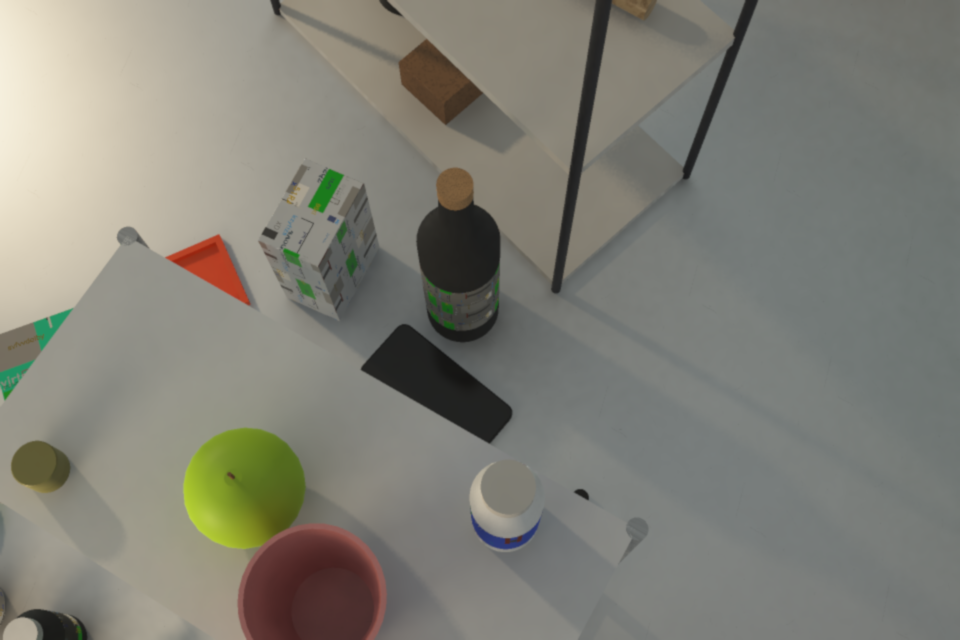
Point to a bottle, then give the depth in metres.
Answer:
(506, 505), 0.602 metres

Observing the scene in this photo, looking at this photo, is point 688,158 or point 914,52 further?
point 914,52

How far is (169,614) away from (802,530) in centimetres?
62.5

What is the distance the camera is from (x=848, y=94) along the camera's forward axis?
1.258 meters

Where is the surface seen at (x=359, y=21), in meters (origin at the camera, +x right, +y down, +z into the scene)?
(-0.138, -0.342, 1.280)

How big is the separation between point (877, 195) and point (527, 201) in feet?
1.256

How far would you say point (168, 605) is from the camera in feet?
2.280

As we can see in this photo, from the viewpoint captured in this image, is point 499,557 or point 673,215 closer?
point 499,557

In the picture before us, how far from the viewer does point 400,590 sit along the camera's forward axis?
69.7 centimetres

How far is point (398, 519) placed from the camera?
2.332 ft

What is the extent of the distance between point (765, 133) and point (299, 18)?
1.787 feet

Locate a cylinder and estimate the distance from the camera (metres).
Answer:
(40, 467), 0.699 metres

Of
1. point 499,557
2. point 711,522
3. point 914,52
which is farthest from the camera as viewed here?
point 914,52

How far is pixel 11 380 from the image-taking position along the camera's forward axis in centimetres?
114.1

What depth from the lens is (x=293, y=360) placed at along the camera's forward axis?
0.745 meters

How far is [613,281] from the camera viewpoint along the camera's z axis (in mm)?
1188

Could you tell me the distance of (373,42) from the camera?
127.1cm

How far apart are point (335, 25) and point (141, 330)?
632 mm

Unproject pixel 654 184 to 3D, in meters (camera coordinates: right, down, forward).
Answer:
(0.189, -0.147, 1.212)
